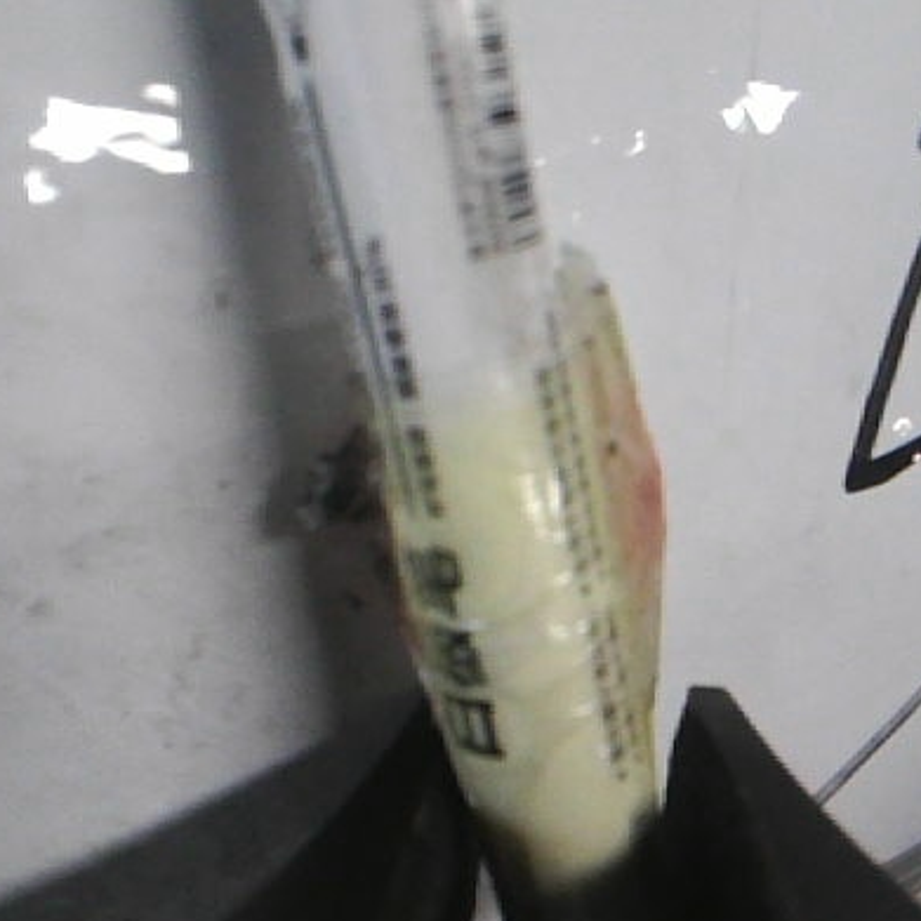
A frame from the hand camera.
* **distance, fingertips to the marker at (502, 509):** 4.4 cm.
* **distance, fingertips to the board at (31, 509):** 5.6 cm.
